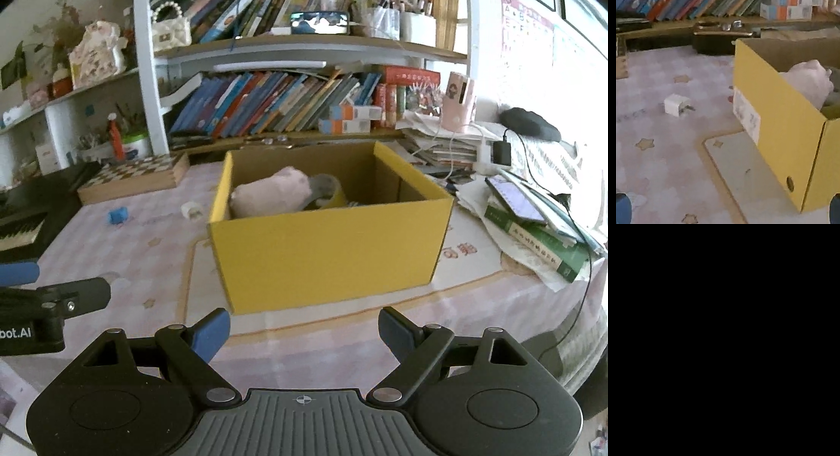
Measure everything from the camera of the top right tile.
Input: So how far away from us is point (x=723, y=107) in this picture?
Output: 485 mm
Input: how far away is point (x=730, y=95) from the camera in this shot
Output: 519 mm
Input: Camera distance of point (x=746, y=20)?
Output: 804 mm
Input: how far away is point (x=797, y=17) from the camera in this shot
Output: 828 mm
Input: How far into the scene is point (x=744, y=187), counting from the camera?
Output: 338 mm
